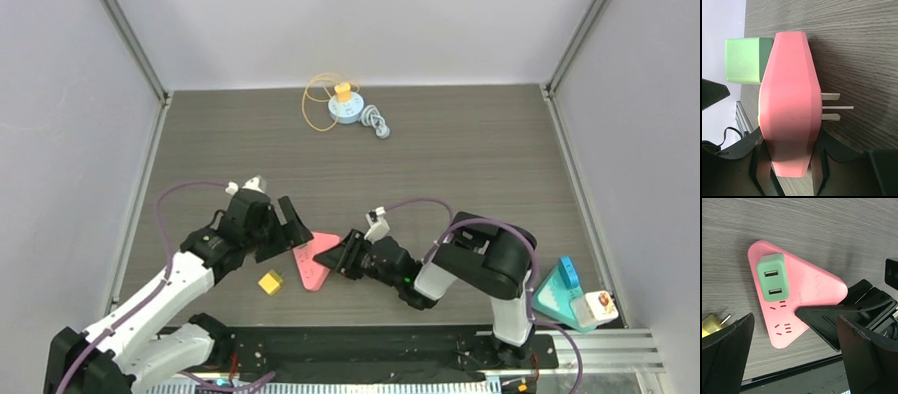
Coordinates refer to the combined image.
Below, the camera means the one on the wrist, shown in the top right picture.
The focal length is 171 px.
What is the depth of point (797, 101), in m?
0.084
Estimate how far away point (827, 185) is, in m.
0.068
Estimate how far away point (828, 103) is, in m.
0.154
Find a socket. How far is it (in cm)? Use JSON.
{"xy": [789, 108], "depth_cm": 8.4}
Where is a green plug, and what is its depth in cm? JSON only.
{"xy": [744, 59], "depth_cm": 15.6}
